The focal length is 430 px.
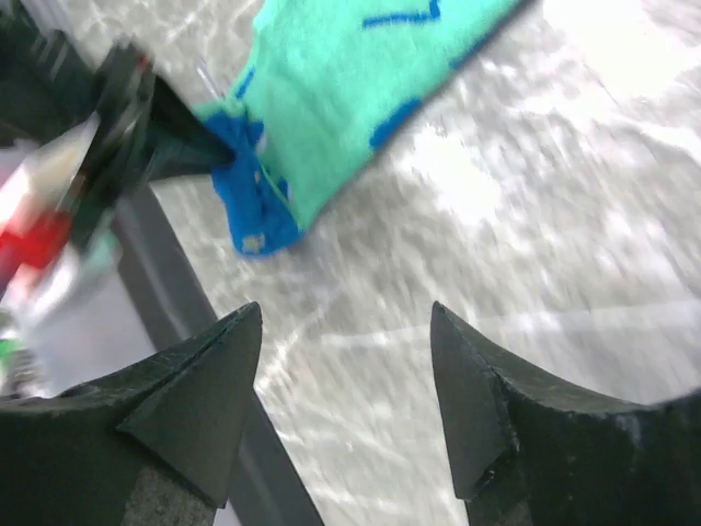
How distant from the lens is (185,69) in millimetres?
369

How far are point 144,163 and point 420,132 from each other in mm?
151

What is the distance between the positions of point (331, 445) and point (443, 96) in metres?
0.265

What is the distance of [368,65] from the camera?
0.262m

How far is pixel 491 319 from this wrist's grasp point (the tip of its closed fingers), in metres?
0.127

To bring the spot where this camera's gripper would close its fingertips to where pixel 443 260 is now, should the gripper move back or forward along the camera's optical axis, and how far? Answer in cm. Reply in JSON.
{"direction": "forward", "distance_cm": 10.8}

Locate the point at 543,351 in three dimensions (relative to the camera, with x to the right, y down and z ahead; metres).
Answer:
(0.100, 0.049, 0.232)

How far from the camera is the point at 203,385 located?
9.6 cm

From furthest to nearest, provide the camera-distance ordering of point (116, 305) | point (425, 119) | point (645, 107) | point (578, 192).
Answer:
1. point (116, 305)
2. point (425, 119)
3. point (578, 192)
4. point (645, 107)

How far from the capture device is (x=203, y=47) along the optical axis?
13.83 inches

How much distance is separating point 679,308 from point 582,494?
0.600 ft

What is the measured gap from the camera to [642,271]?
0.199m

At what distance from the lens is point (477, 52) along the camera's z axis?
0.226m

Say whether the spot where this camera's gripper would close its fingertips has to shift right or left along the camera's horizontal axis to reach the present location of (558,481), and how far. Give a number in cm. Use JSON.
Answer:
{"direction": "right", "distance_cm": 3.2}

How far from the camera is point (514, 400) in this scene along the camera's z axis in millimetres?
71

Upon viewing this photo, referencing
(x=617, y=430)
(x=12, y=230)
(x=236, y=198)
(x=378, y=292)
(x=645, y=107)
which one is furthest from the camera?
(x=236, y=198)

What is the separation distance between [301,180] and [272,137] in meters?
0.042

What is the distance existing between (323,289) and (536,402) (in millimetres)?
255

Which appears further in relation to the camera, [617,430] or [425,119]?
[425,119]

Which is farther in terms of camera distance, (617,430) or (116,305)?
(116,305)

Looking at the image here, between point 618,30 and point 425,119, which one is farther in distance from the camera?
point 425,119

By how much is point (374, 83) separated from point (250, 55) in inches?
4.67

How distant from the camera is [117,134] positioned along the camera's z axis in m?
0.198

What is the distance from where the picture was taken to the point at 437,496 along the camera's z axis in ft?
0.940

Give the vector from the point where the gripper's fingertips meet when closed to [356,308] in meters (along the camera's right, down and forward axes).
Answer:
(0.003, 0.015, 0.152)

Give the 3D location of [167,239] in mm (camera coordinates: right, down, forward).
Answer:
(-190, -21, 423)

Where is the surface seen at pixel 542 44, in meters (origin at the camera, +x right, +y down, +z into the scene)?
(0.090, -0.106, 0.208)
